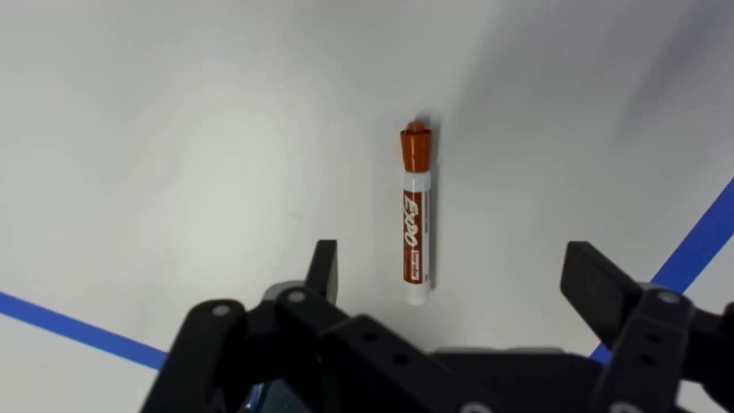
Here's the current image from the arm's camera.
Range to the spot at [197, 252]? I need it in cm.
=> Around 30.3 cm
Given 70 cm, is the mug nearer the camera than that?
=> I don't see any mug in this image.
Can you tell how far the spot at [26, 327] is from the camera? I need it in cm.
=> Around 34.9 cm
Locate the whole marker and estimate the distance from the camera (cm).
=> [414, 229], 26.9 cm
